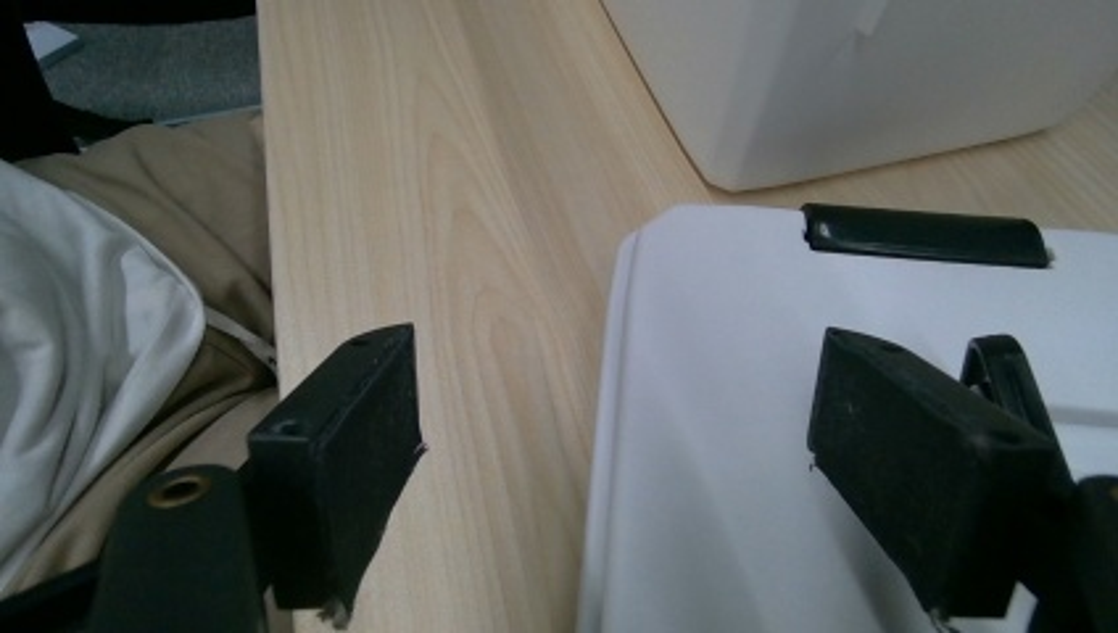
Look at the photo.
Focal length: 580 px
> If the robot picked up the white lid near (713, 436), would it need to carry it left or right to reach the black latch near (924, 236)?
right
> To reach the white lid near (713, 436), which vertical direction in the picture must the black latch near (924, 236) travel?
down
